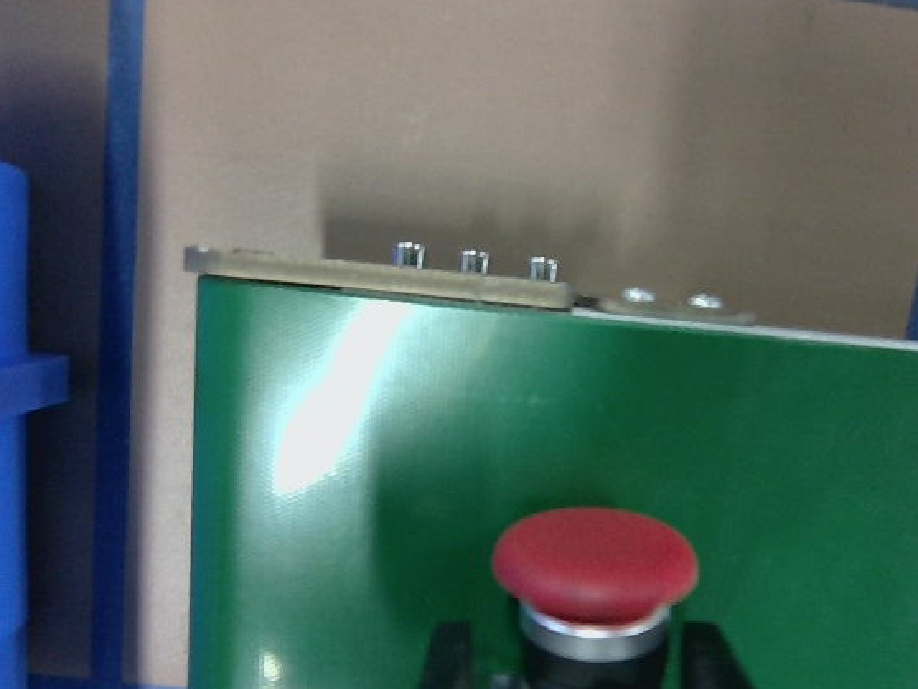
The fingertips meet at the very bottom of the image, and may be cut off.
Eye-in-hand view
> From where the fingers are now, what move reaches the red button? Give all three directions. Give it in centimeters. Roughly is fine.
right: 0, up: 3 and back: 2
